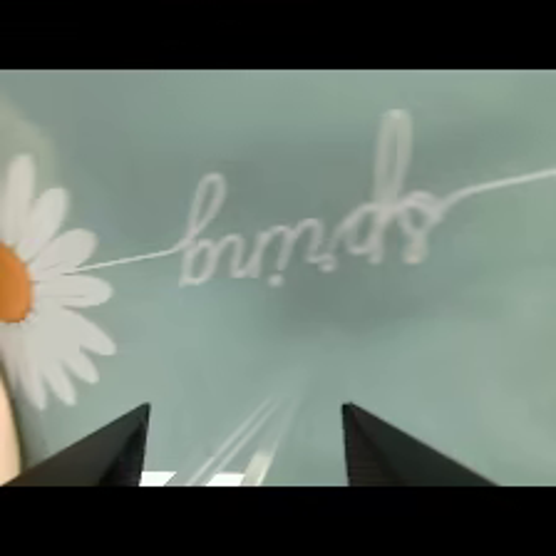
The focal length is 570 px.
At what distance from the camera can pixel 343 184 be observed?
0.612 feet

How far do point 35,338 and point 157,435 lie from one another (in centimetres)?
7.4

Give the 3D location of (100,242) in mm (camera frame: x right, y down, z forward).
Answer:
(-58, -28, 235)

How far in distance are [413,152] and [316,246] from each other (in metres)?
0.044

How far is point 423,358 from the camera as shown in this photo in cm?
19.3

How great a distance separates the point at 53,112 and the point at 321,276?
124mm

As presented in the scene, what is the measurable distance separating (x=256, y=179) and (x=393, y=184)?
0.047 meters

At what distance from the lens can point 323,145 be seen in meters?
0.185

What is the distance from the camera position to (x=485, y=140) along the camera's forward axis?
0.165m

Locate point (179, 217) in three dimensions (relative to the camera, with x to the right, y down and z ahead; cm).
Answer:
(-2.3, -3.5, 21.6)

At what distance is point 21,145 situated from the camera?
0.776 ft

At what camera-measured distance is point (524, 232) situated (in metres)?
0.168

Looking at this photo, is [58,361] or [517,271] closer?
[517,271]

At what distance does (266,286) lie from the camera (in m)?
0.210

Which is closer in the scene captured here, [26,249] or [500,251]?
[500,251]

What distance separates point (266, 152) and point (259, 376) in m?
0.084

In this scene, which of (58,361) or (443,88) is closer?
(443,88)

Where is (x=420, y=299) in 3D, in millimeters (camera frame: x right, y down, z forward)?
(59, -3, 187)

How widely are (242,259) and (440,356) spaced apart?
77 millimetres

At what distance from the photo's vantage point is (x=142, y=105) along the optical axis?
0.208 metres

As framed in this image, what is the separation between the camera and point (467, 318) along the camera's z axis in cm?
18.3
